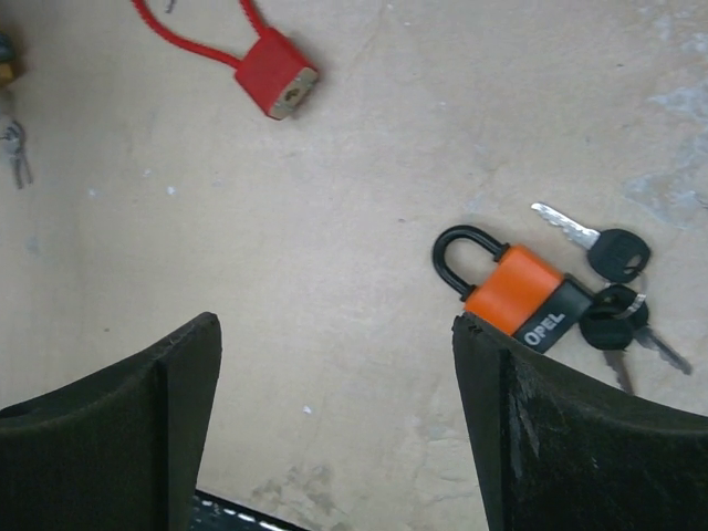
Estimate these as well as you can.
Would a gripper starting at the left edge of the image have less or more risk of hitting the padlock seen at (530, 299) than one at the right edge?
Less.
Would pulling the padlock to the right bring it closer to the centre of the photo?
No.
